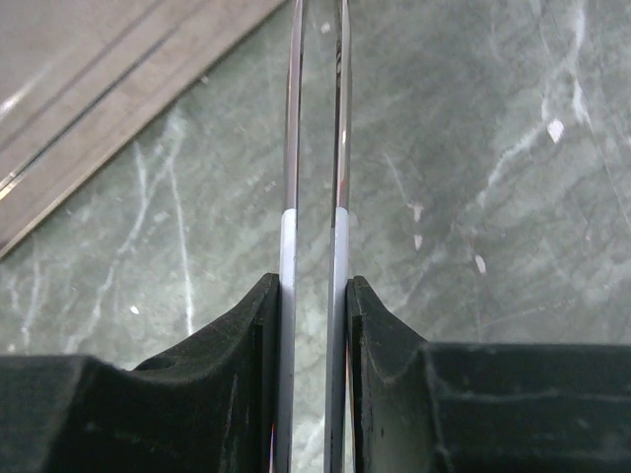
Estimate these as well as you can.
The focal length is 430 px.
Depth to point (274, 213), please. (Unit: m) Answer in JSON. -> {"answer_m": 0.231}
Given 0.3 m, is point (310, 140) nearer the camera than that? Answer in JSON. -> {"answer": true}
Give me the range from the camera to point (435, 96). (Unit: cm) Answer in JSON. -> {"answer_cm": 21.9}
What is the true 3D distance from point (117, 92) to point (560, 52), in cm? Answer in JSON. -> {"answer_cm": 24.9}
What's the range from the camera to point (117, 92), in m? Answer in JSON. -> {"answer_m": 0.263}
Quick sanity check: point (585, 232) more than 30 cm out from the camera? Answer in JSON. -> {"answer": false}
